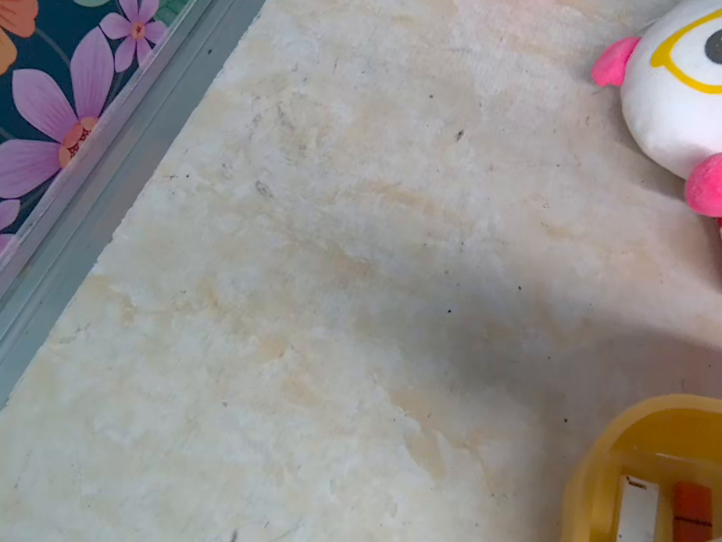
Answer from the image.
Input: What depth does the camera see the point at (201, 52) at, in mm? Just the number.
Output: 402
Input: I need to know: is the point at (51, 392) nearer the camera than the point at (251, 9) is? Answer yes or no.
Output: yes
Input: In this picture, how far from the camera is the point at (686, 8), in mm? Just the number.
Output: 269
